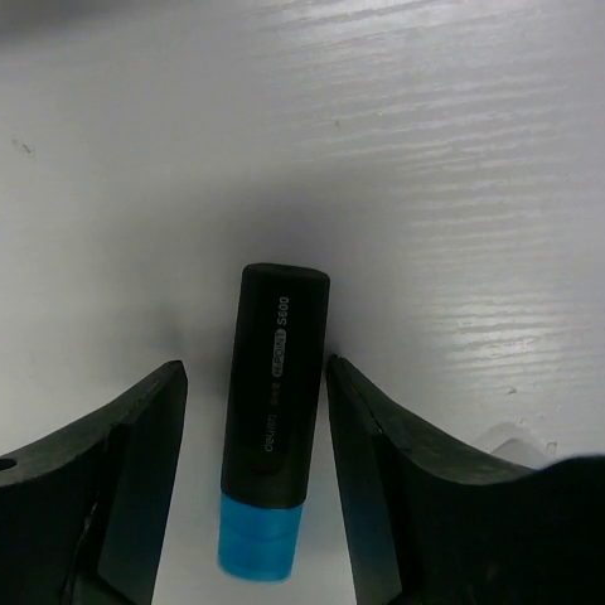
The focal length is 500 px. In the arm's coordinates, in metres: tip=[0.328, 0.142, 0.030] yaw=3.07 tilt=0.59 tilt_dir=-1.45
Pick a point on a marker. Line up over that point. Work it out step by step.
Marker: at (277, 356)
Going straight down, the gripper lands at: (256, 370)
Error right in the picture ≈ 0.007 m
Error up in the picture ≈ 0.010 m
Picture right, in the arm's axes = (cos(yaw), sin(yaw)) = (cos(3.07), sin(3.07)) = (-0.997, 0.072)
Picture up, in the arm's axes = (-sin(yaw), cos(yaw)) = (-0.072, -0.997)
Move = error right × picture right + error up × picture up = 0.007 × (-0.997, 0.072) + 0.010 × (-0.072, -0.997) = (-0.008, -0.009) m
Goal = tip + move = (0.328, 0.142) + (-0.008, -0.009) = (0.320, 0.133) m
Distance to move = √((-0.008)² + (-0.009)²) = 0.012 m
Lined up already (within 0.02 m)? 0.012 < 0.02, so yes
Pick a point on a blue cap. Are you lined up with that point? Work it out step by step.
Blue cap: at (259, 536)
Going straight down, the gripper lands at: (256, 370)
Error right in the picture ≈ 0.002 m
Error up in the picture ≈ -0.046 m
Picture right, in the arm's axes = (cos(yaw), sin(yaw)) = (cos(3.07), sin(3.07)) = (-0.997, 0.072)
Picture up, in the arm's axes = (-sin(yaw), cos(yaw)) = (-0.072, -0.997)
Move = error right × picture right + error up × picture up = 0.002 × (-0.997, 0.072) + (-0.046) × (-0.072, -0.997) = (0.001, 0.046) m
Goal = tip + move = (0.328, 0.142) + (0.001, 0.046) = (0.329, 0.188) m
Distance to move = √(0.001² + 0.046²) = 0.046 m
Lined up (within 0.02 m)? 0.046 ≥ 0.02, so no
